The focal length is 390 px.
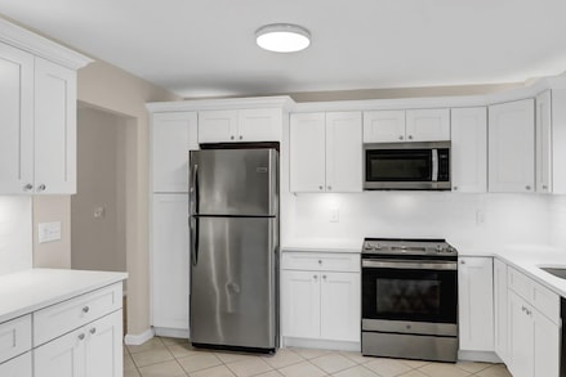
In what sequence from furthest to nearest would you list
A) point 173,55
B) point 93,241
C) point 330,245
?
point 93,241, point 330,245, point 173,55

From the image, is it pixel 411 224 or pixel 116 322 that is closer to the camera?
pixel 116 322

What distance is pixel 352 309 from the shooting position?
3.40m

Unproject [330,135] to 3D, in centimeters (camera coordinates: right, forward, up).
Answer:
(45, 370, 50)

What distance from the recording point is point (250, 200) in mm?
3347

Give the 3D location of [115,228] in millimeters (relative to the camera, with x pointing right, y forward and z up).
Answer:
(-2170, 5206, -520)

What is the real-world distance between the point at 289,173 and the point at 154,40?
163cm

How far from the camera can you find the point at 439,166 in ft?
11.2

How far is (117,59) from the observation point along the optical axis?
3.16 metres

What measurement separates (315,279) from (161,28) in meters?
2.32

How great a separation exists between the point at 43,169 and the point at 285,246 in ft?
6.53

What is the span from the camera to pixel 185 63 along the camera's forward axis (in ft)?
10.6

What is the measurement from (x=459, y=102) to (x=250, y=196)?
2027mm

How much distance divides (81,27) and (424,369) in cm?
347

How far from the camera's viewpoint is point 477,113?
3.43 meters

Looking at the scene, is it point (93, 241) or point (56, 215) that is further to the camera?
point (93, 241)

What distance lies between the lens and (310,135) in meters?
3.75

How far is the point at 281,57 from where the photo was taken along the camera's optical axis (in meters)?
3.02

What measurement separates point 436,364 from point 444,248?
37.2 inches

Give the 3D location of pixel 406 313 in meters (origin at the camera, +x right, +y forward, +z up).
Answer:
(1.04, 3.27, -1.05)

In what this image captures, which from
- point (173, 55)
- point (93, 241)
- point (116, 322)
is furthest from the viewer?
point (93, 241)

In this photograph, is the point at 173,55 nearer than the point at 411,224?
Yes

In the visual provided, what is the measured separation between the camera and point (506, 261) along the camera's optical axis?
2.88 m
